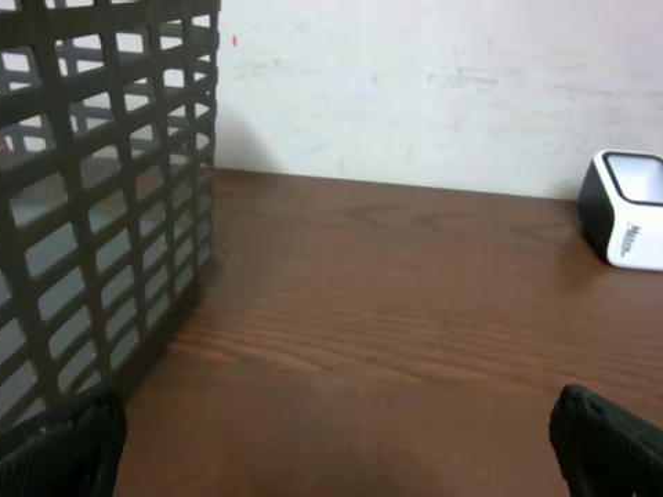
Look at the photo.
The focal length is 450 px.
- Does the camera see the spot at (655, 141) from a shorter distance than the scanner @ (640, 211)? Yes or no?
- No
- I need to know if the spot at (642, 470) is closer than 50 millimeters to the camera. Yes or no?
- No
- Looking at this photo, would you say the spot at (31, 171) is nearer to the camera than the spot at (433, 158)? Yes or no?
- Yes
- Identify whichever of the spot at (249, 98) and the spot at (286, 424) lies farther from the camera.
- The spot at (249, 98)
- From where this photo was taken, how far away is the spot at (434, 118)?
- 559 millimeters
- Let me check the distance from the scanner @ (640, 211) to the spot at (249, 98).
- 458 millimeters
